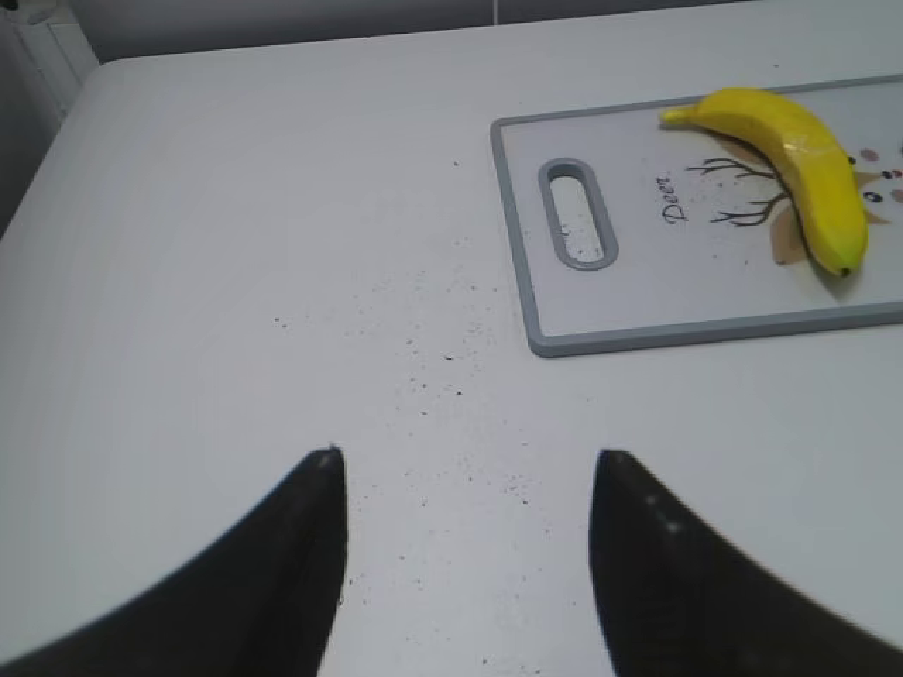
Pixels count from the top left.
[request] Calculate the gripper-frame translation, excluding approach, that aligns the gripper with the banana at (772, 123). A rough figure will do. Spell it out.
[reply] eight inches to the right, one inch up
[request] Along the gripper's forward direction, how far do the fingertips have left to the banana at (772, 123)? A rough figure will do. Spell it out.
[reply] fifteen inches
